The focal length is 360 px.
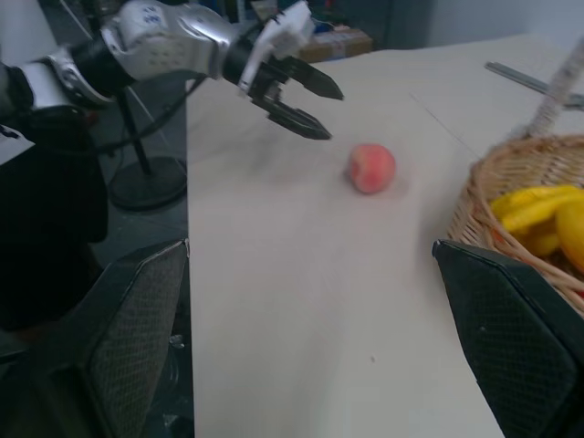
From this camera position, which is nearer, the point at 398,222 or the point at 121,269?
the point at 121,269

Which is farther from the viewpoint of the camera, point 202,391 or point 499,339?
point 202,391

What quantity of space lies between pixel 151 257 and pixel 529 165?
1.204ft

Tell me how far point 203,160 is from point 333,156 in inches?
6.98

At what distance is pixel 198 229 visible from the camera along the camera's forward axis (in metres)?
0.397

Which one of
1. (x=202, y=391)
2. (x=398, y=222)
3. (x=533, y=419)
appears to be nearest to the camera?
(x=533, y=419)

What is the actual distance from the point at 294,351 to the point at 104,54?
0.329 metres

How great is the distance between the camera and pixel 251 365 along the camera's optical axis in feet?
0.926

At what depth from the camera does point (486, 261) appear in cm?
7.8

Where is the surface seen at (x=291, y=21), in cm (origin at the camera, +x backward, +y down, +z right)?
(-30.6, -16.9, 0.4)

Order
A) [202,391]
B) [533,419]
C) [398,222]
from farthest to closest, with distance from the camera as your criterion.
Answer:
[398,222] > [202,391] > [533,419]

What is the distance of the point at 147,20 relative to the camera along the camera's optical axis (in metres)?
0.329

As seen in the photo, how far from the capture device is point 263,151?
49.8 cm

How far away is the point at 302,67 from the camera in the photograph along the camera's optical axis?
1.228 feet

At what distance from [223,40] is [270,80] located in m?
0.062

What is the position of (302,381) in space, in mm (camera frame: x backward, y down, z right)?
(-270, 123, 12)

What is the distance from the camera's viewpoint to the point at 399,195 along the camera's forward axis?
1.362ft

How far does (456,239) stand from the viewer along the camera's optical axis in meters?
0.323

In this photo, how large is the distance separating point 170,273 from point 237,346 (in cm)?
22.6

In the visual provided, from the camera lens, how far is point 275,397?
26.3 cm

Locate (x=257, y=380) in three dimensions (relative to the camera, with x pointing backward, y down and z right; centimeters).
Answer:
(-27.3, 12.4, -2.2)

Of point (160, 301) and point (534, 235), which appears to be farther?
point (534, 235)

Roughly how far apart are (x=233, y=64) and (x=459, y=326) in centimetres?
33.9
